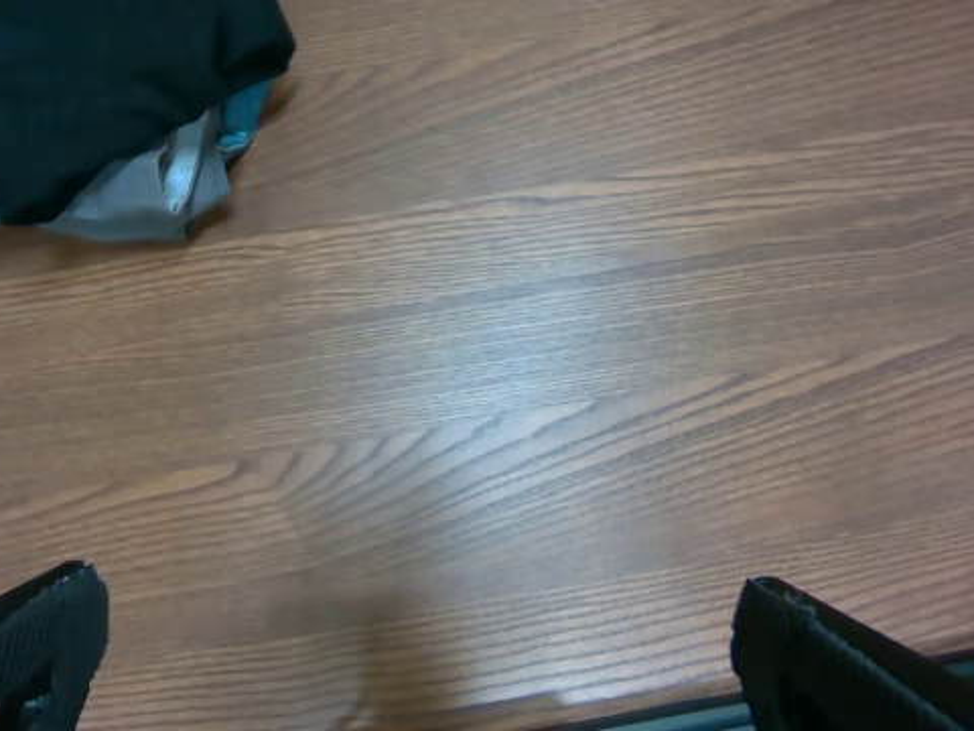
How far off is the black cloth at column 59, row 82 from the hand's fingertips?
~0.405m

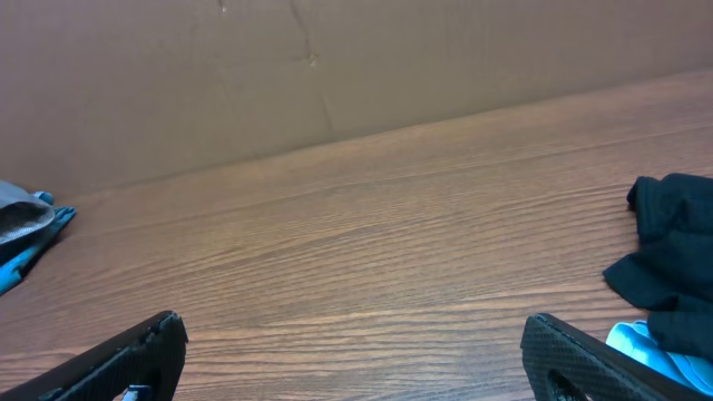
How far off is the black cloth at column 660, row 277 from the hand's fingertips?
~0.275m

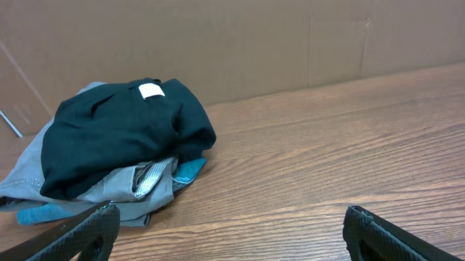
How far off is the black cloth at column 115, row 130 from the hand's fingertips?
~0.252m

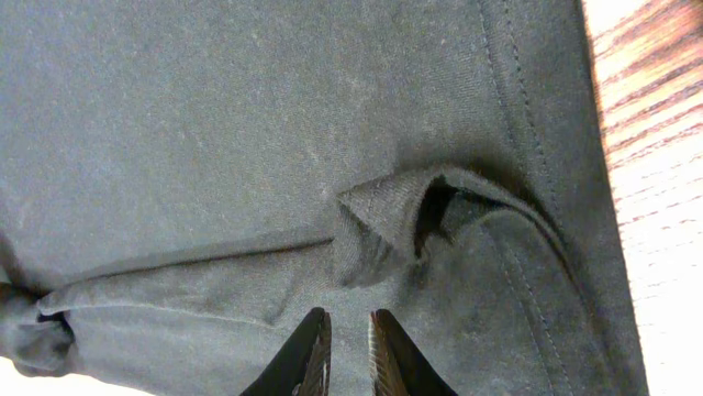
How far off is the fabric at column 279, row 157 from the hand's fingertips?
~0.070m

